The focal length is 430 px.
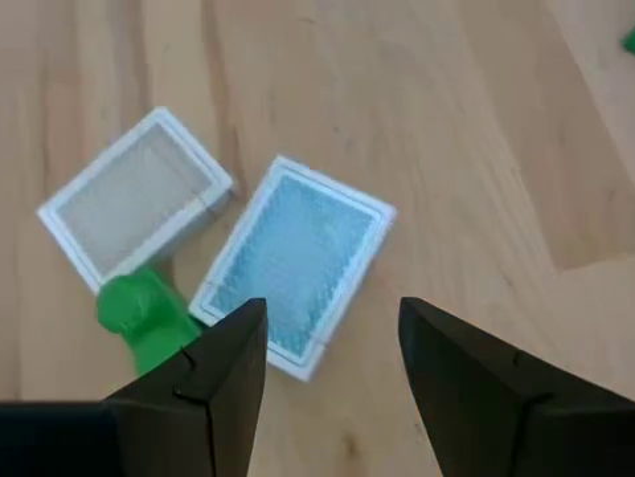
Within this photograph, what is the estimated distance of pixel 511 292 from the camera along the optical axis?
206 mm

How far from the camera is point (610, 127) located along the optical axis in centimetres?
22.4

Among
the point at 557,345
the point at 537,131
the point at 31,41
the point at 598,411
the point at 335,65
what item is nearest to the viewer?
the point at 598,411

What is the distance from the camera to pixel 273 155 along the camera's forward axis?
236mm

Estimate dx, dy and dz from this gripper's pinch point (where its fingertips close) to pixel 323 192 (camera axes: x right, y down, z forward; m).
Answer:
(-0.001, -0.042, 0.100)

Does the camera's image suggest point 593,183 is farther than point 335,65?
No

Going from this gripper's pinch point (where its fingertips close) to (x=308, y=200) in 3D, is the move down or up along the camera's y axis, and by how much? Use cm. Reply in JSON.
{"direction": "up", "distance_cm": 3.8}

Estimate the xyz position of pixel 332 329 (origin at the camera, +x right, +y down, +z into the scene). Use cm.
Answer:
(0.6, 4.0, 19.1)

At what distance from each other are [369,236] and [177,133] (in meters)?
0.116

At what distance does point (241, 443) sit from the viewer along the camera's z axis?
76 mm

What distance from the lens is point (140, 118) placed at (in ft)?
0.822

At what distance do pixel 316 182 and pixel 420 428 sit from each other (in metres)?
0.123

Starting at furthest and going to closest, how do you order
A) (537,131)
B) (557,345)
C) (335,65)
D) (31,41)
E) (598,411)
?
(31,41) > (335,65) > (537,131) > (557,345) > (598,411)

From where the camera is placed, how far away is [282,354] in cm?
18.9

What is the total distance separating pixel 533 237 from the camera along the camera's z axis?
0.695ft

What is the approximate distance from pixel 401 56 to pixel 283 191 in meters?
0.108

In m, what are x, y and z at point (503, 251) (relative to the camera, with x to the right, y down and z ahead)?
(0.089, 0.006, 0.211)

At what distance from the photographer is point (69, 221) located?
0.217 metres

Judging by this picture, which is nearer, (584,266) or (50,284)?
(584,266)

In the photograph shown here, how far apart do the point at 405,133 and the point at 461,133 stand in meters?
0.028

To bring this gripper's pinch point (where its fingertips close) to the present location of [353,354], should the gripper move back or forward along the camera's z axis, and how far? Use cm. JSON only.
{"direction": "forward", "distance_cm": 9.4}

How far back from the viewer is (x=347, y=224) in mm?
204

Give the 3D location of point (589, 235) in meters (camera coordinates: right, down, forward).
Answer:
(0.128, -0.002, 0.210)

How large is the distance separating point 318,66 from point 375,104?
4.1 centimetres

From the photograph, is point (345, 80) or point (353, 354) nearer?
point (353, 354)

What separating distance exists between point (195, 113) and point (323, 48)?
0.084m

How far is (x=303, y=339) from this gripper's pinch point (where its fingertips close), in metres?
0.085
